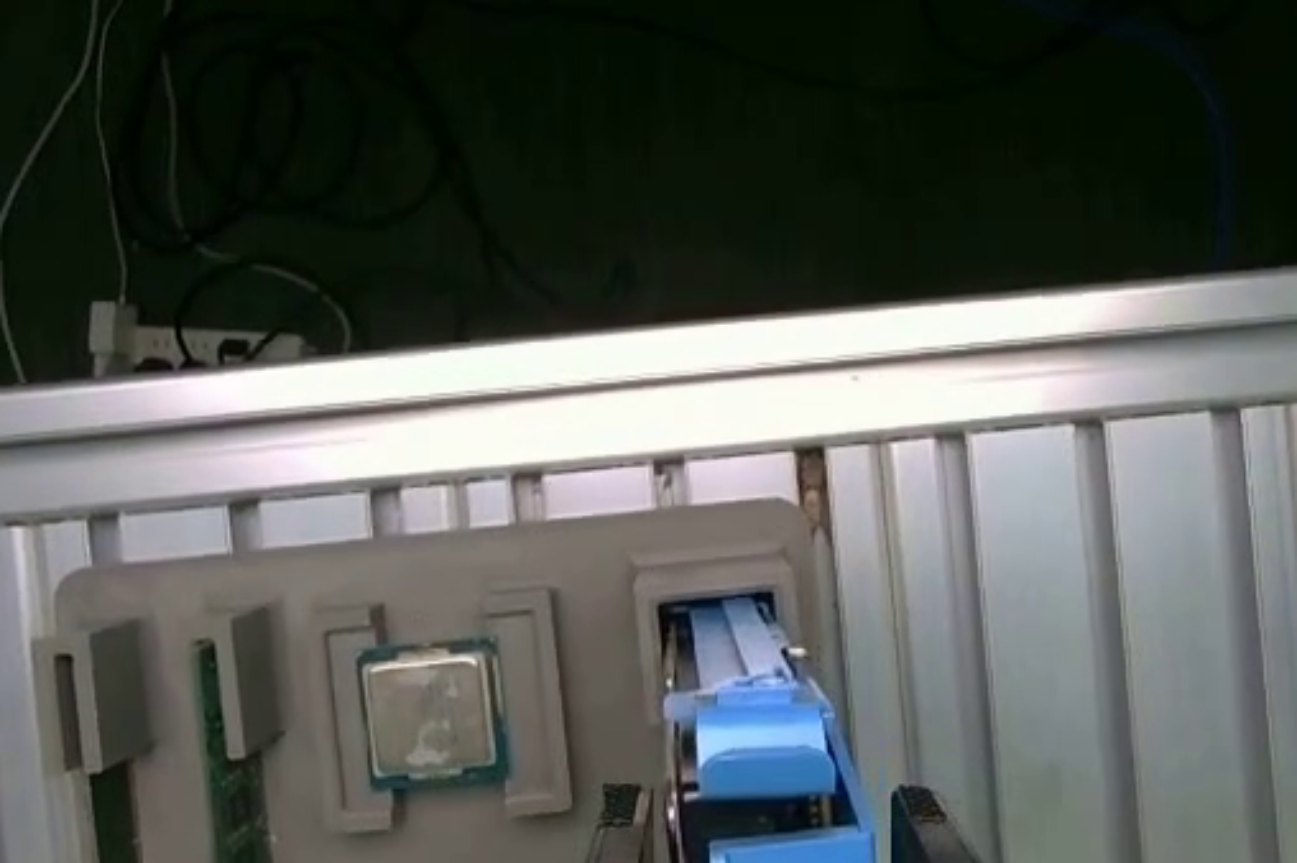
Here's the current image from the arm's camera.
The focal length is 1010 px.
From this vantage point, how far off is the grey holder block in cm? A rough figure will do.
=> The grey holder block sits about 27 centimetres away.
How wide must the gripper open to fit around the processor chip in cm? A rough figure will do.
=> Probably around 4 centimetres.
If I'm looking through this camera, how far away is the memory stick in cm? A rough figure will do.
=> The camera is 25 centimetres from the memory stick.
